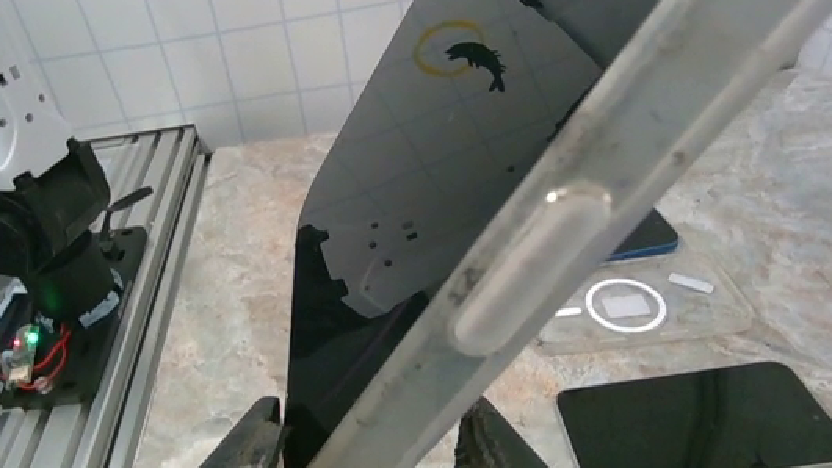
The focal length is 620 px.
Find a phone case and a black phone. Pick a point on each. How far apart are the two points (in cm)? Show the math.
Phone case: pixel (669, 298), depth ≈ 44.5 cm
Black phone: pixel (690, 428), depth ≈ 35.2 cm
Gap in the image plane ≈ 7.1 cm
Depth gap = 44.5 - 35.2 = 9.3 cm
Distance = sqrt(gap in the image plane^2 + depth gap^2) = sqrt(7.1^2 + 9.3^2) = 11.7 cm
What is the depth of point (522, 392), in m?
0.40
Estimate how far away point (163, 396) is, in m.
0.43
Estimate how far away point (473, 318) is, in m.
0.07
